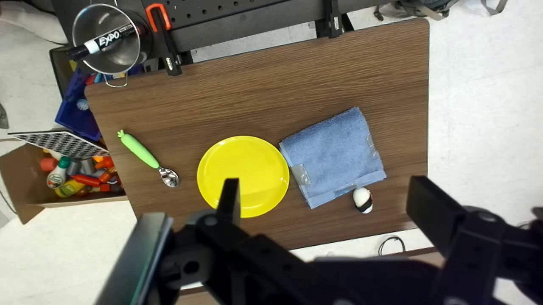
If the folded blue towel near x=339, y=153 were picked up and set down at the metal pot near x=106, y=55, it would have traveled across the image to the left.
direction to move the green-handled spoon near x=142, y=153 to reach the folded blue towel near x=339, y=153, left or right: right
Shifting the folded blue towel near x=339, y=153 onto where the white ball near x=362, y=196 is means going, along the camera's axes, 5.6 centimeters right, 9.1 centimeters down and 3.9 centimeters forward.
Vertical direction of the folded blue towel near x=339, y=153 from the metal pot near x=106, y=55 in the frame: down
